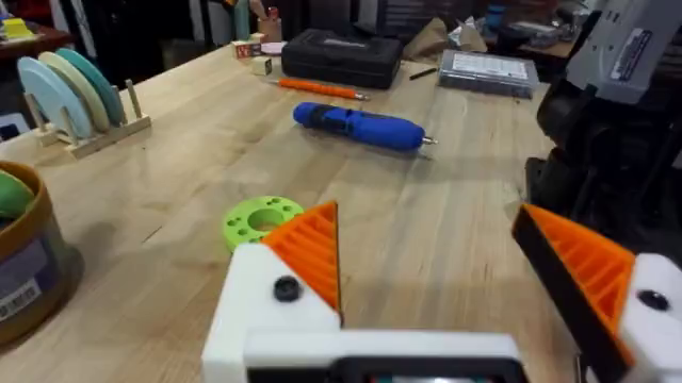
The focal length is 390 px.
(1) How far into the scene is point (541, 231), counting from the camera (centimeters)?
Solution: The camera is 17.3 cm from point (541, 231).
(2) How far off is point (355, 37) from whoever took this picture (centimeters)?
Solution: Its depth is about 86.9 cm.
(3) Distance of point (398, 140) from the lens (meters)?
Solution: 0.552 m from the camera.
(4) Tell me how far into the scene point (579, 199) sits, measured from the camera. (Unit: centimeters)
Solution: Roughly 41.7 cm from the viewpoint.
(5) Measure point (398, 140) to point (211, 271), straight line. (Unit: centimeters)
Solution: Looks like 31.4 cm.
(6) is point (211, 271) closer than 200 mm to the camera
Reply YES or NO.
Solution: NO.
